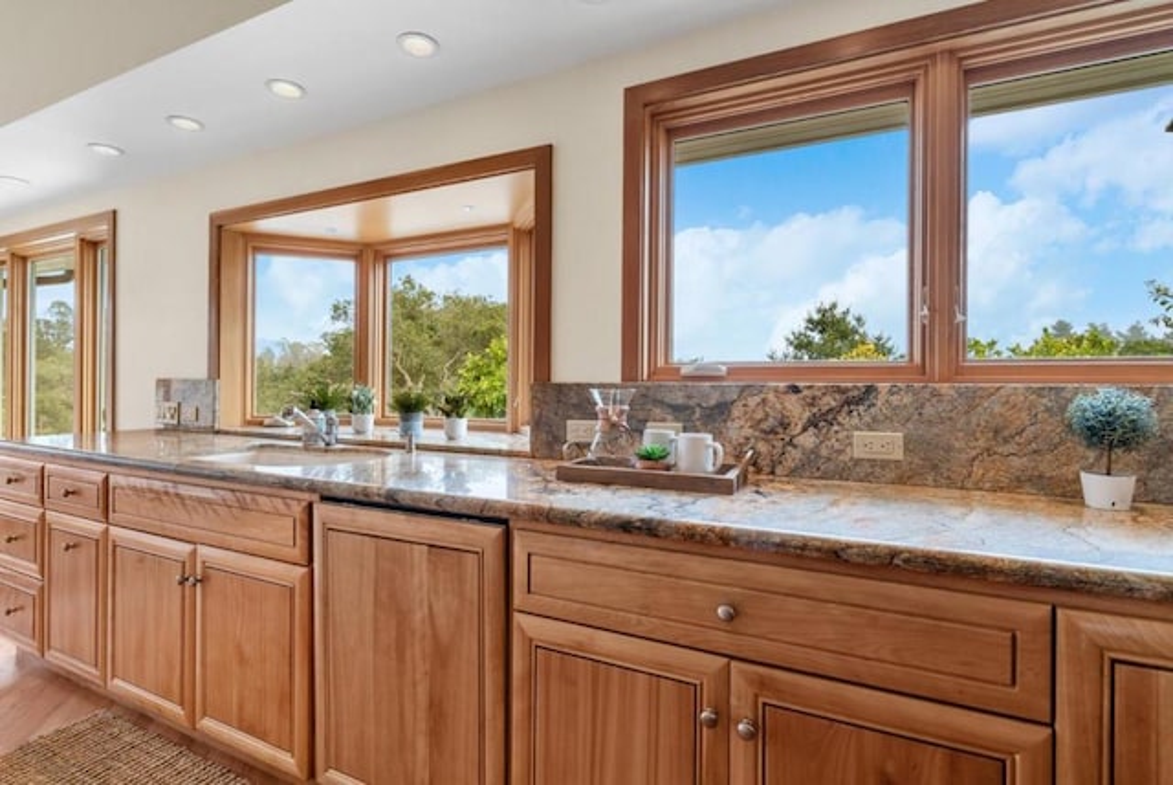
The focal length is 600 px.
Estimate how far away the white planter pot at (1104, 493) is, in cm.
122.2
